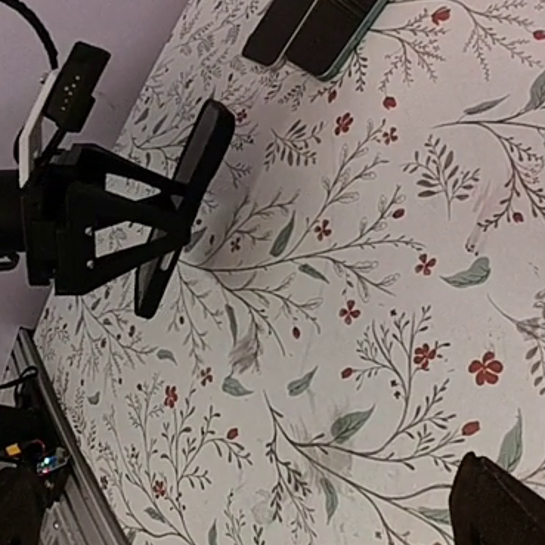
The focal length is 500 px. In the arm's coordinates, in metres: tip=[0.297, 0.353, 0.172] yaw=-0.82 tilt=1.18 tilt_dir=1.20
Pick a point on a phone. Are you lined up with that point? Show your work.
Phone: at (341, 18)
Going straight down, the gripper lands at: (506, 477)
Gap right in the image ≈ -0.027 m
Gap up in the image ≈ 0.337 m
Image right, in the arm's axes = (cos(yaw), sin(yaw)) = (cos(-0.82), sin(-0.82)) = (0.682, -0.731)
Image up, in the arm's axes = (-sin(yaw), cos(yaw)) = (0.731, 0.682)
Move = gap right × image right + gap up × image up = -0.027 × (0.682, -0.731) + 0.337 × (0.731, 0.682) = (0.228, 0.250) m
Goal = tip + move = (0.297, 0.353) + (0.228, 0.250) = (0.525, 0.603) m
Length of the move = √(0.228² + 0.250²) = 0.338 m
Lined up (within 0.02 m)? 0.338 ≥ 0.02, so no
